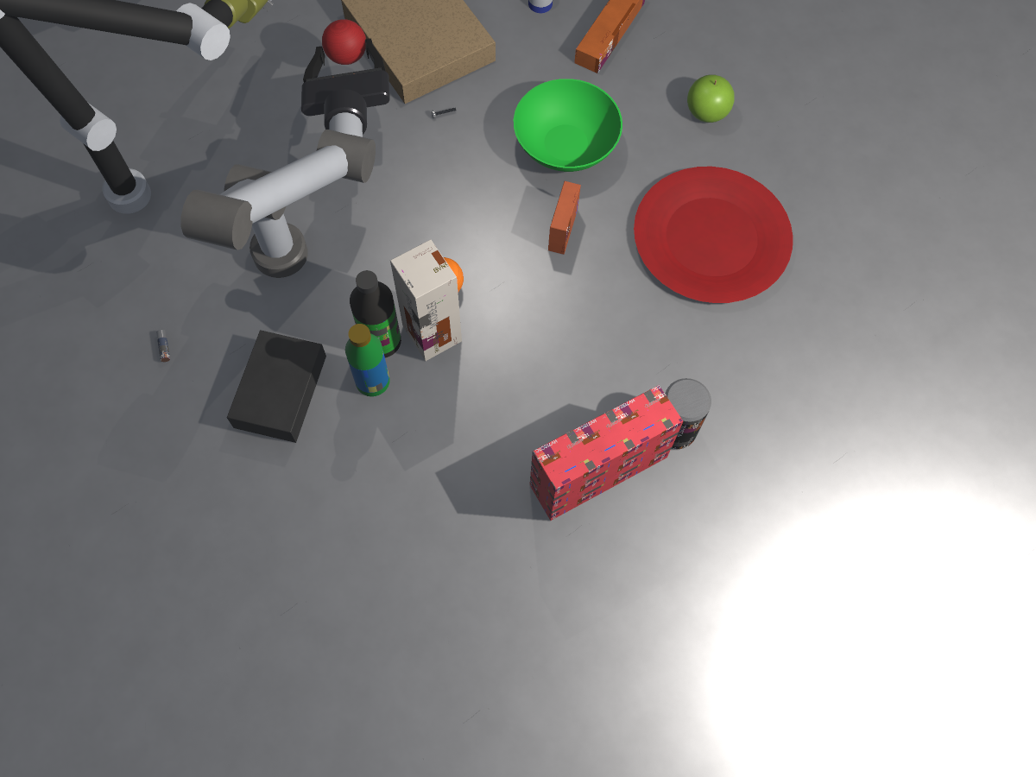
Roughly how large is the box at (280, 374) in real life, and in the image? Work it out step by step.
Actual size ≈ 15.4 cm
Edge pixels: (260, 433), (293, 338)
Size in pixels = √((293 - 260)² + (433 - 338)²) = 101 px
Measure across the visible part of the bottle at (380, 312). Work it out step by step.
Actual size ≈ 6.0 cm
Edge pixels: (354, 320), (395, 308)
Size in pixels = √((395 - 354)² + (320 - 308)²) = 43 px
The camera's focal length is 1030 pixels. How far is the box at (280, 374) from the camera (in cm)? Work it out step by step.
Distance from the camera = focal length × actual size / size in pixels = 1030 × 15.4 / 101 = 157.0 cm
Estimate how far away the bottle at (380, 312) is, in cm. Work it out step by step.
Distance from the camera = focal length × actual size / size in pixels = 1030 × 6.0 / 43 = 143.7 cm
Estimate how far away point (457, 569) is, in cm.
147.1
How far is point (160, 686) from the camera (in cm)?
140.1
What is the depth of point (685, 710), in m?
1.40
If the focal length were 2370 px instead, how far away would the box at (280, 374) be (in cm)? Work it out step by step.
Distance from the camera = focal length × actual size / size in pixels = 2370 × 15.4 / 101 = 361.4 cm
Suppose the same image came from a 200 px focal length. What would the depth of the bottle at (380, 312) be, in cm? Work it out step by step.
Distance from the camera = focal length × actual size / size in pixels = 200 × 6.0 / 43 = 27.9 cm
